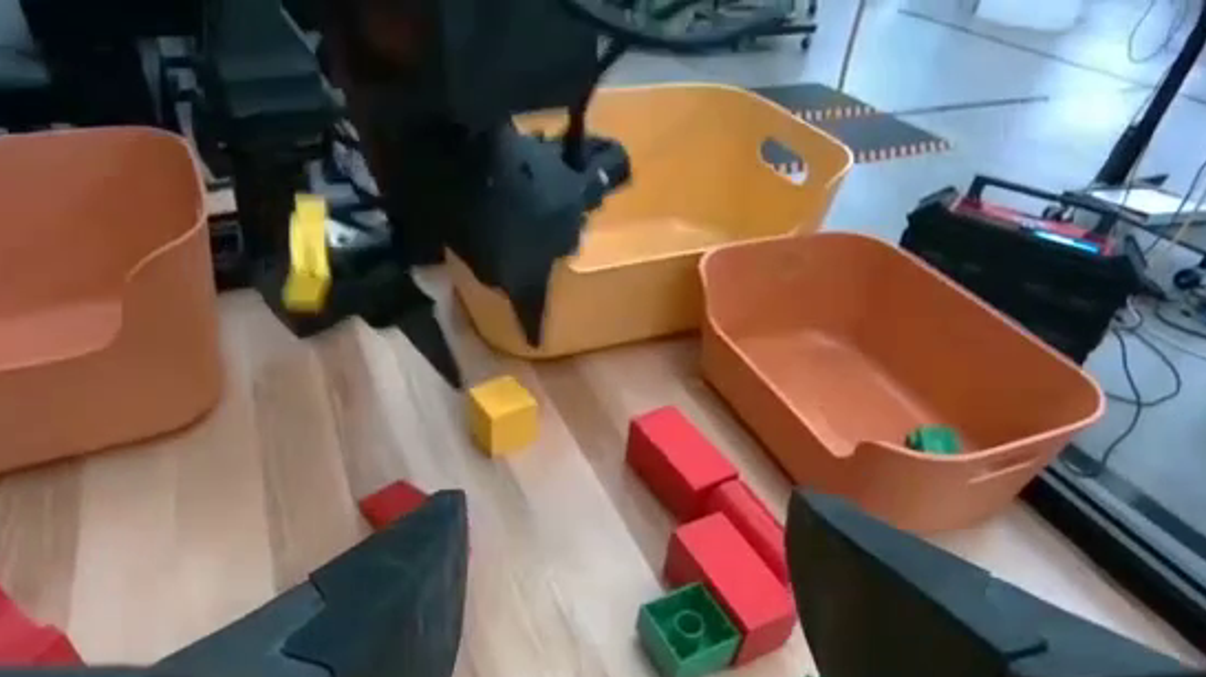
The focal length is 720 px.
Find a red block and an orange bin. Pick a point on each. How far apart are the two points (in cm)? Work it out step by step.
Red block: pixel (713, 559), depth: about 32.6 cm
Orange bin: pixel (856, 351), depth: about 49.8 cm
Difference across the image: about 17.4 cm
Depth difference = 49.8 - 32.6 = 17.2 cm
Total distance = sqrt(difference across the image^2 + depth difference^2) = sqrt(17.4^2 + 17.2^2) = 24.5 cm
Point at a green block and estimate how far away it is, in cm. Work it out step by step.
Position in the image: (688, 636)
Edges: (647, 654), (726, 615)
Size in the image = sqrt((726 - 647)^2 + (654 - 615)^2) = 88 px
Physical size: about 3.9 cm
Depth = focal length * physical size / size in the image = 720 * 3.9 / 88 = 31.9 cm
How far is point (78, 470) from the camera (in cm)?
38.5
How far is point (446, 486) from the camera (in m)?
0.393
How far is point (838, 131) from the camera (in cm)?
341.8
